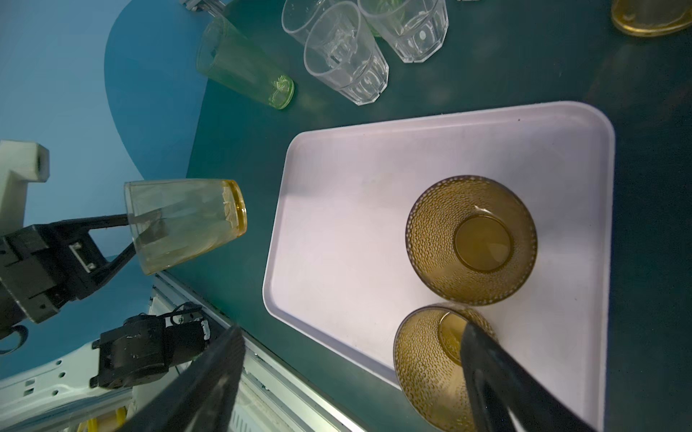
Query: the depth at the spot at (108, 206)? Round it. Answer in a sentence.
Result: The z-distance from the camera to the spot at (108, 206) is 22 inches.
Query: the depth at the spot at (174, 219)? Round it. Answer in a sentence.
Result: The photo places the spot at (174, 219) at a depth of 9 inches.
Query: What depth would a depth sensor at the camera report for the spot at (181, 18)? Round it. Answer in a sentence.
Result: From the lens, the spot at (181, 18) is about 25 inches away.
Query: Which is nearer to us in this shot, the spot at (555, 404) or the spot at (538, 297)? Answer in a sentence.
Result: Of the spot at (555, 404) and the spot at (538, 297), nearest the camera position is the spot at (555, 404).
